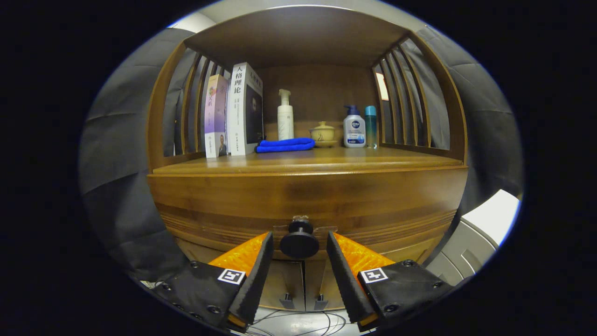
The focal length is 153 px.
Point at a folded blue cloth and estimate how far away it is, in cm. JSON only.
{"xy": [286, 145], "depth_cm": 34.2}
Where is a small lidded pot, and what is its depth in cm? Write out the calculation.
Position in the image: (322, 133)
Opposite edges: (310, 136), (335, 132)
Span in the image = sqrt((335 - 310)**2 + (136 - 132)**2) = 25 px
Actual span ~ 7.0 cm
Distance = focal length * actual span / span in the image = 153 * 7.0 / 25 = 42.8 cm
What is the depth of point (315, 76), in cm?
43.5
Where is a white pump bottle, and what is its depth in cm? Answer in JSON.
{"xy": [285, 116], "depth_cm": 37.7}
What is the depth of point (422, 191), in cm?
15.9
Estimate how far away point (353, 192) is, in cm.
16.2
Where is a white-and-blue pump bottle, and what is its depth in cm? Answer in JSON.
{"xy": [354, 128], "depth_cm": 38.2}
